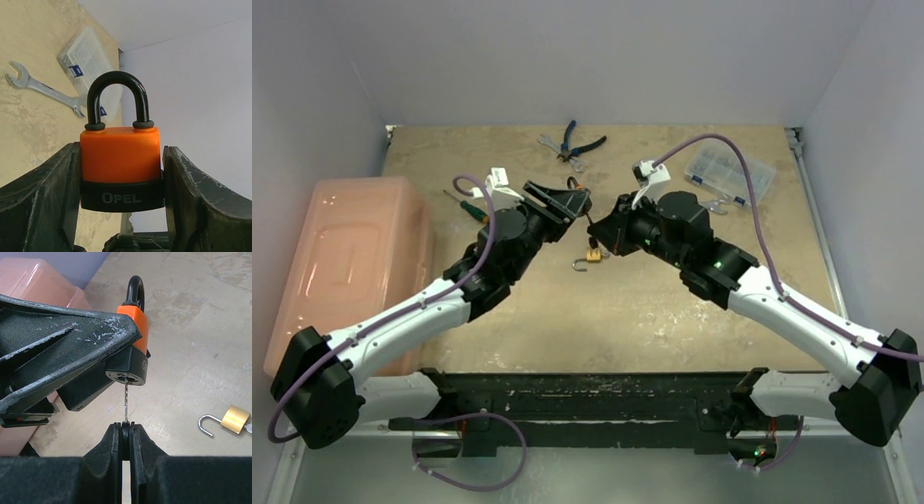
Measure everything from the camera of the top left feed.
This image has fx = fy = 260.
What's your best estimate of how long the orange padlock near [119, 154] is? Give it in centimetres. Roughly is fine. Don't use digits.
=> seven centimetres
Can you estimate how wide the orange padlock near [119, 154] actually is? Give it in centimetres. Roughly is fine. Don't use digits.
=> four centimetres
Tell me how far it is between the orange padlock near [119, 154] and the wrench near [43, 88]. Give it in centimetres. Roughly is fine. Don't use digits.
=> forty-one centimetres
